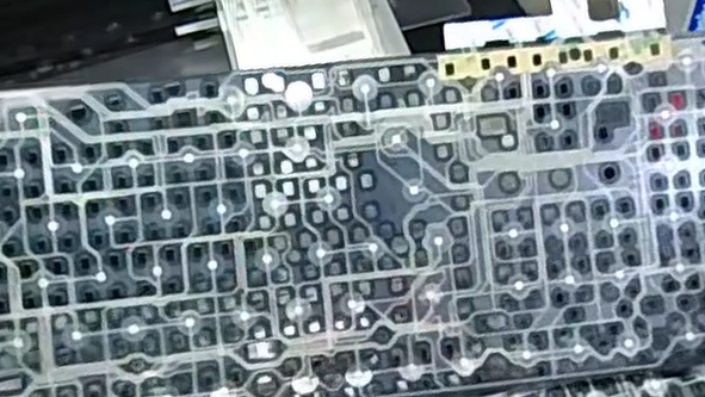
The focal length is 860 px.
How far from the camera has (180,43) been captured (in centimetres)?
48.3

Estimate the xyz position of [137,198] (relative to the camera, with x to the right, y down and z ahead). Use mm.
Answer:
(-74, 0, 300)

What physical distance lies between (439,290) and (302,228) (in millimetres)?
54

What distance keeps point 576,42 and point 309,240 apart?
12.0cm

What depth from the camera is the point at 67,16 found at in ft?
1.49

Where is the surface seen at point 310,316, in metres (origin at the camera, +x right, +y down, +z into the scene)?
(-0.014, 0.041, 0.306)

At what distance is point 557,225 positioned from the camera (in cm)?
31.3

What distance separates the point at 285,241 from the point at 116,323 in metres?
0.06

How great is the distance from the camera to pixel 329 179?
1.003ft

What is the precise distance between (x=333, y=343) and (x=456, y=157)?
7.9 centimetres

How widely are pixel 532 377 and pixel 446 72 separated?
0.11 meters

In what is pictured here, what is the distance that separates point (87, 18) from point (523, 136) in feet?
0.86

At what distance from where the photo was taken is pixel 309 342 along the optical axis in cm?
30.5

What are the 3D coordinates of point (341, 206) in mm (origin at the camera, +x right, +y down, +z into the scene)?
(-4, 3, 306)

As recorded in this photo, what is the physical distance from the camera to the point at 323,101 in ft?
1.00

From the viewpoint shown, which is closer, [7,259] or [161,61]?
[7,259]

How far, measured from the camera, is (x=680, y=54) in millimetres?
311

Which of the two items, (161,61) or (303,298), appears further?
(161,61)

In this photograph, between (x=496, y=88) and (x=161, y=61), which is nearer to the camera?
(x=496, y=88)

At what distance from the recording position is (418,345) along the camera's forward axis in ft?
1.01

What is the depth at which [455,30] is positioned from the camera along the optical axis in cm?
30.5
